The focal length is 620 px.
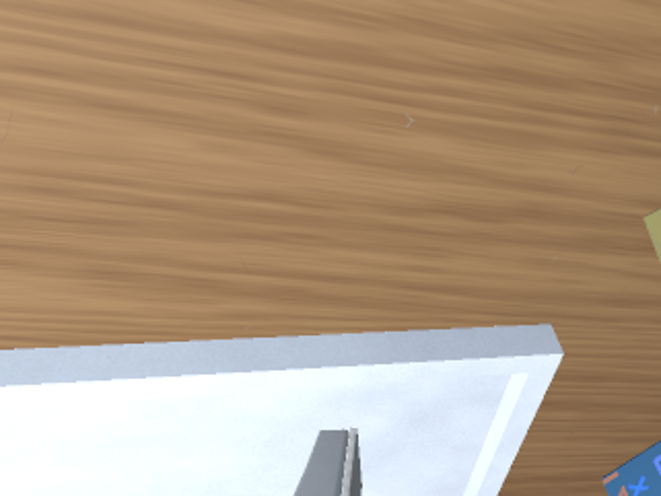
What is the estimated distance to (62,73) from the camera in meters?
0.11

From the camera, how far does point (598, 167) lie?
0.428ft

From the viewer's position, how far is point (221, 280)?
14.5 cm

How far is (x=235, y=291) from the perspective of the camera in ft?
0.49

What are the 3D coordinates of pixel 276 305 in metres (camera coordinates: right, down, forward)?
(-0.012, 0.013, 0.153)

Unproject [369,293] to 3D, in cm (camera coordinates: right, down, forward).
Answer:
(1.0, 1.1, 15.3)

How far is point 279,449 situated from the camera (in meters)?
0.19

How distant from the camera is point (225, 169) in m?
0.12

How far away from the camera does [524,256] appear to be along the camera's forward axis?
0.486 ft

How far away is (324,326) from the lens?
160 mm

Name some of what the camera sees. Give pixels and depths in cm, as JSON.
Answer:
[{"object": "tray", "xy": [101, 486], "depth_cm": 19.6}]
